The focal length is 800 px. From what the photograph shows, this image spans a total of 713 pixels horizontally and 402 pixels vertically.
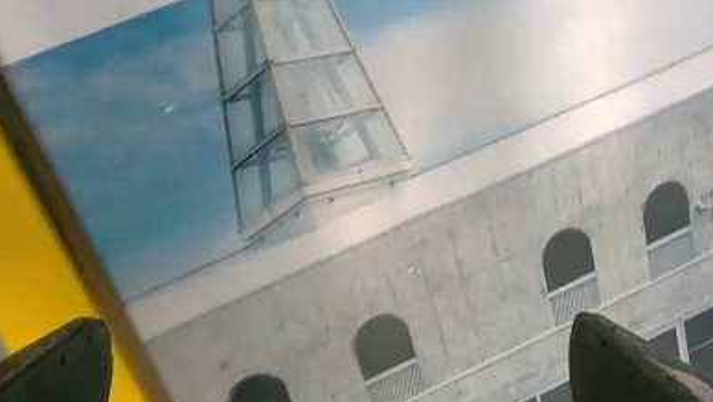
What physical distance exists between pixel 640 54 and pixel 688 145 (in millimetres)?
35

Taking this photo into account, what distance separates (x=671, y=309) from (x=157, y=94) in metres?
0.17

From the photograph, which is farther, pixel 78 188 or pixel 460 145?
pixel 460 145

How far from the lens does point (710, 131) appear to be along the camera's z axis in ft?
0.79

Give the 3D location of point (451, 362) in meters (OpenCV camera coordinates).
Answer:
(0.028, 0.048, 0.233)

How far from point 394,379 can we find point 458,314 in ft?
0.09

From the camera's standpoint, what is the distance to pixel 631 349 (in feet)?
0.39

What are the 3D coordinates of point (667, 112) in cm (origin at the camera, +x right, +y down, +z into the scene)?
(9.1, -2.6, 23.4)

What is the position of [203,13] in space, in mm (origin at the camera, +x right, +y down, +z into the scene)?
(-35, -43, 184)

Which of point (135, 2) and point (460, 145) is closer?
point (135, 2)

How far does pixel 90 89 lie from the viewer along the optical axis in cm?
18.1

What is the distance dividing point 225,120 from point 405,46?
0.05m

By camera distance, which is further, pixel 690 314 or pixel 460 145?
pixel 690 314

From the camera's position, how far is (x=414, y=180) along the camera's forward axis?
0.700ft

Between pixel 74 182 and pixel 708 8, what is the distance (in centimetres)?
17.8

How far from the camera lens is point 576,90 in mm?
222

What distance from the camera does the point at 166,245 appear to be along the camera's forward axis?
0.648 ft

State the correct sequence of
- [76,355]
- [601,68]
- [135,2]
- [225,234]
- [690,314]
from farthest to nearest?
[690,314]
[601,68]
[225,234]
[135,2]
[76,355]

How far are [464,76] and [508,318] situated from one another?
74mm

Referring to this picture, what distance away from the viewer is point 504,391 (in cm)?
24.3

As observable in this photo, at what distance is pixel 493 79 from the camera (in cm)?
21.3

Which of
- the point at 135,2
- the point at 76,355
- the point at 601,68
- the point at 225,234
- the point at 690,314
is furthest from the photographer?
the point at 690,314

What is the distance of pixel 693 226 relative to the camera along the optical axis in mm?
249
